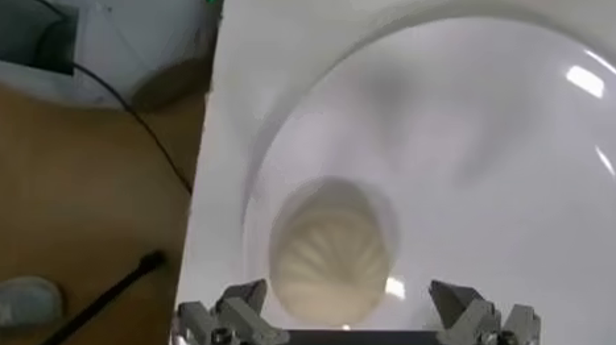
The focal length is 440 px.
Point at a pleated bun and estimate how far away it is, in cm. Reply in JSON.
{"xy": [330, 262], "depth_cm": 27.4}
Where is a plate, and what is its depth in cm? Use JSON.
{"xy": [523, 167], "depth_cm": 30.8}
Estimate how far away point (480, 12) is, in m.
0.31
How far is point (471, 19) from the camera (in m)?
0.28
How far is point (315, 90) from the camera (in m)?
0.28
